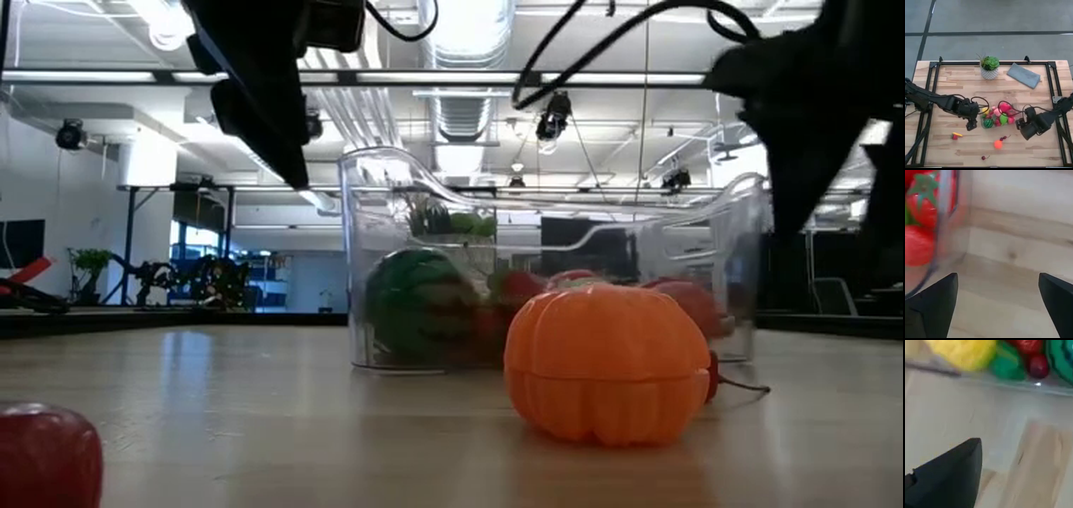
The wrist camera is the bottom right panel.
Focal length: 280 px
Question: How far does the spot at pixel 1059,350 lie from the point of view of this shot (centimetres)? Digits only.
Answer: 17.5

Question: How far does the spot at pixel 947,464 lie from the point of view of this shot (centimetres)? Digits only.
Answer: 8.5

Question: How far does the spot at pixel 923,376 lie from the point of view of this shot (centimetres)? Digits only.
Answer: 22.5

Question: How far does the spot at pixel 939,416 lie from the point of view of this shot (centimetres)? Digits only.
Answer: 22.6

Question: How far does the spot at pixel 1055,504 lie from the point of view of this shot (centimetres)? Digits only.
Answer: 22.6

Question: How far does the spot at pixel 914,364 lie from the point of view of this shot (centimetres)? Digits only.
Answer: 22.5

